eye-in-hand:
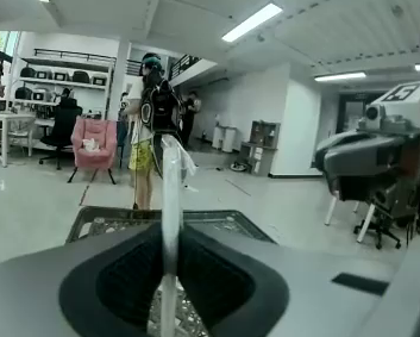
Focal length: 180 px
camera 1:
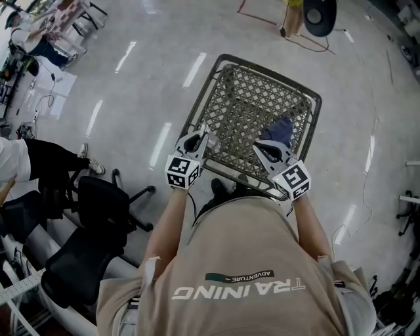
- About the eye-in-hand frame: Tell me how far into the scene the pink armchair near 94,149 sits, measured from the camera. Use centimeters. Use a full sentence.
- The camera's distance to the pink armchair near 94,149 comes out to 213cm.
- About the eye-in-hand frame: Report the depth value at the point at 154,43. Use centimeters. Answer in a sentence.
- By my estimate, the point at 154,43 is 318cm from the camera.
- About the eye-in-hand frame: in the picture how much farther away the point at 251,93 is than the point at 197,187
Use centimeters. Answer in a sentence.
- Relative to the point at 197,187, the point at 251,93 is further back by 204cm.
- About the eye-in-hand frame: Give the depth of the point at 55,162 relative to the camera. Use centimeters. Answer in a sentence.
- The picture puts the point at 55,162 at a depth of 237cm.
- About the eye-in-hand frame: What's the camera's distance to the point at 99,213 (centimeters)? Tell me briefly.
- The point at 99,213 lies at roughly 54cm from the camera.
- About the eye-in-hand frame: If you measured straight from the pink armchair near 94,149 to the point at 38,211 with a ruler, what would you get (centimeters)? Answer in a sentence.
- In the real scene, the pink armchair near 94,149 and the point at 38,211 are separated by 113cm, point to point.
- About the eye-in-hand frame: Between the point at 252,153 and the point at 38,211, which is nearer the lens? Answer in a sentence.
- Of the point at 38,211 and the point at 252,153, the lower depth value goes to the point at 38,211.
